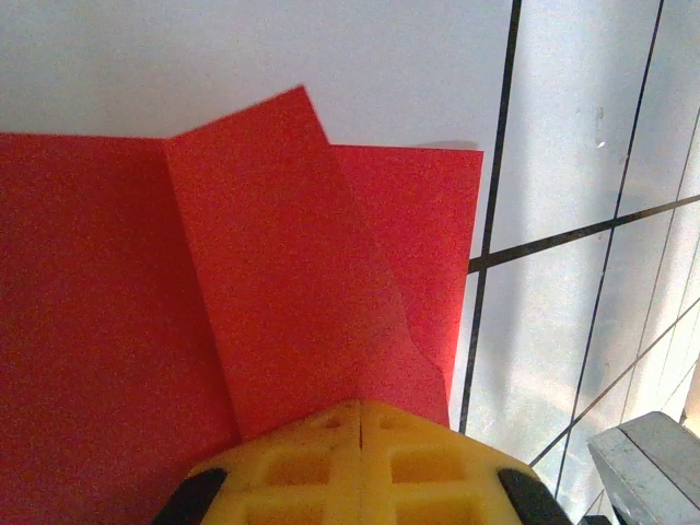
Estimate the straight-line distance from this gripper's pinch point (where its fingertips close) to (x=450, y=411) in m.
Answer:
0.041

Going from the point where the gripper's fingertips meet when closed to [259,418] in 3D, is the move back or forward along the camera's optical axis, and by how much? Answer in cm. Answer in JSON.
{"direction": "back", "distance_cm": 1.9}

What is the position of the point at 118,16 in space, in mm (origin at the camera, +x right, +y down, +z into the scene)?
(-26, -28, 48)

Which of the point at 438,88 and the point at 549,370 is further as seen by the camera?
the point at 549,370

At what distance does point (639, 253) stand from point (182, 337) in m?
0.231

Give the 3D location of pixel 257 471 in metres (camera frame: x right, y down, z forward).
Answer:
(-0.014, 0.031, 0.064)

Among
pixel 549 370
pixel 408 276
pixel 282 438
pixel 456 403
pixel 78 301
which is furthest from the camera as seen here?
pixel 549 370

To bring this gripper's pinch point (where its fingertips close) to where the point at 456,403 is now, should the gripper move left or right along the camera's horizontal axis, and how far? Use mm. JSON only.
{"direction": "right", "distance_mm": 30}

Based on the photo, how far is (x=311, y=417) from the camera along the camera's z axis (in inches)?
3.21

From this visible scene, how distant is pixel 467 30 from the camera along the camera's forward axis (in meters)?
0.089

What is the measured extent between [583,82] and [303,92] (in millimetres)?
105

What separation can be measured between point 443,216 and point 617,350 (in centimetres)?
19.5

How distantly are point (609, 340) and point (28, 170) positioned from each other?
0.810ft

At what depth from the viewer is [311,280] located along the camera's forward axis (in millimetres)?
74

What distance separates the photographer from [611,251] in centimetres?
18.6

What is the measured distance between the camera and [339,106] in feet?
0.236

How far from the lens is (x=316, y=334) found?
0.255ft

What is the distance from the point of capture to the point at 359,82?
73mm

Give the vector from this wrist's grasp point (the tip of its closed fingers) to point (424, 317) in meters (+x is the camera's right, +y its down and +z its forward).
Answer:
(0.017, -0.022, 0.009)

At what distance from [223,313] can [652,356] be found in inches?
13.41

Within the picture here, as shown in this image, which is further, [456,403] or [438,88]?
[456,403]

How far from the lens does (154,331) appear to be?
0.060 m

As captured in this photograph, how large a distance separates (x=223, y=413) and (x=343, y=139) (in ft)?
0.165

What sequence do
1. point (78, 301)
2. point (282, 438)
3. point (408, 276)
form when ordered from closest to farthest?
point (78, 301) < point (282, 438) < point (408, 276)

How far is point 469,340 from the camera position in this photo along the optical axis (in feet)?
0.397

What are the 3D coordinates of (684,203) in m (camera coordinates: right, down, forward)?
(0.202, -0.037, 0.257)
